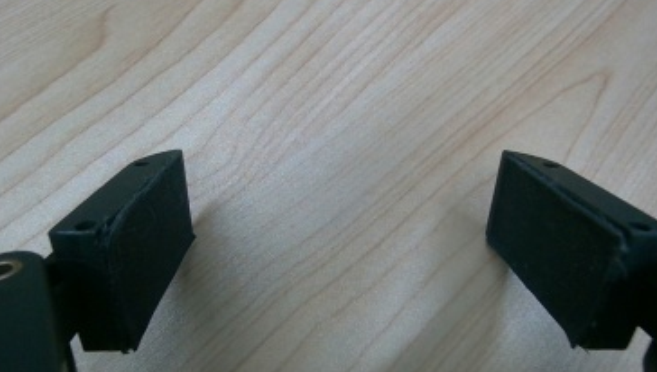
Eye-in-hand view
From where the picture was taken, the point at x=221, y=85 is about 12.0 cm away.
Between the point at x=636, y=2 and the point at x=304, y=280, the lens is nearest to the point at x=304, y=280.
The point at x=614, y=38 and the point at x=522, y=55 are 3.4 cm apart.
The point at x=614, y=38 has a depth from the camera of 13.5 cm.
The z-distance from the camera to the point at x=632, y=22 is 13.9 cm.
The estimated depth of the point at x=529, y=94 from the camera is 12.4 cm.
